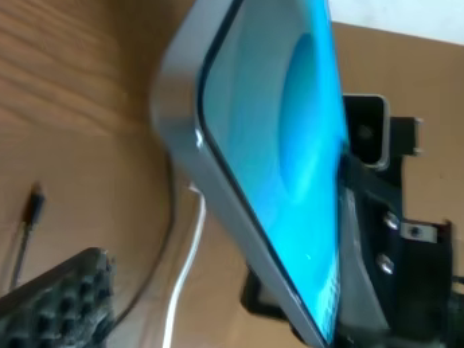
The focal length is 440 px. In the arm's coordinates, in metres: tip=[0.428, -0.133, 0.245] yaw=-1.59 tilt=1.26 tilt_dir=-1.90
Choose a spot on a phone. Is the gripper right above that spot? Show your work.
Phone: pixel (249, 117)
Going straight down, the gripper lands at: (284, 273)
Offset right in the image ≈ 0.002 m
Offset up in the image ≈ 0.041 m
Image right, in the arm's axes = (cos(yaw), sin(yaw)) = (cos(-1.59), sin(-1.59)) = (-0.019, -1.000)
Image up, in the arm's axes = (-sin(yaw), cos(yaw)) = (1.000, -0.019)
Move = offset right × image right + offset up × image up = 0.002 × (-0.019, -1.000) + 0.041 × (1.000, -0.019) = (0.041, -0.003) m
Goal = tip + move = (0.428, -0.133) + (0.041, -0.003) = (0.469, -0.136) m
Distance to move = √(0.041² + (-0.003)²) = 0.041 m
Lined up (within 0.02 m)? 0.041 ≥ 0.02, so no
